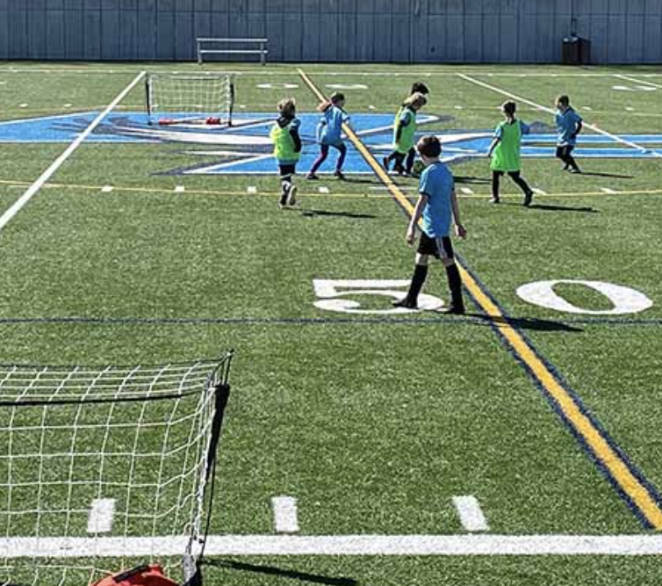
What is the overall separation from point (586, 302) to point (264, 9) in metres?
47.0

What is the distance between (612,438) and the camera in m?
9.93

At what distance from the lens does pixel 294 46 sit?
59.7 metres

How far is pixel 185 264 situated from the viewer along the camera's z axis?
1599cm

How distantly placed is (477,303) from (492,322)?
0.86 metres

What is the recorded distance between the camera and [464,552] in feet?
25.8

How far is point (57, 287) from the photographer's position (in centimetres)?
1458

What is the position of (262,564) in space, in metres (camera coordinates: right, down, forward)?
(-0.35, 1.37, 7.66)

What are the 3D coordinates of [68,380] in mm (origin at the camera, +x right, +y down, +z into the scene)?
(-1888, 632, 10895)

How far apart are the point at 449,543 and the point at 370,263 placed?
8.43 metres

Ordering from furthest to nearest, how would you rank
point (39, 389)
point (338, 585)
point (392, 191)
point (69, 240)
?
1. point (392, 191)
2. point (69, 240)
3. point (39, 389)
4. point (338, 585)

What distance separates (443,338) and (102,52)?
48357 mm

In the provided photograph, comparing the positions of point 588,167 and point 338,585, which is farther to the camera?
point 588,167

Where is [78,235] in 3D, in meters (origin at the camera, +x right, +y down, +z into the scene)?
(-2.94, -0.66, 17.55)

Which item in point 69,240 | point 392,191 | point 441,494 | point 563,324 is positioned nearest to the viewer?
point 441,494

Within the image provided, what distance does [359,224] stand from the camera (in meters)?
18.8

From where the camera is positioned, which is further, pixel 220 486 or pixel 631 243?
pixel 631 243

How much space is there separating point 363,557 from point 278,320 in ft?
18.5

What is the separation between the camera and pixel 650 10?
197ft

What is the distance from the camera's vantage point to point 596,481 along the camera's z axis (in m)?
9.07

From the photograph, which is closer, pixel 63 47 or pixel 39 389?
pixel 39 389

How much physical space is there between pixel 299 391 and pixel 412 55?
49.9m

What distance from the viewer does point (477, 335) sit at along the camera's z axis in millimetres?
12879
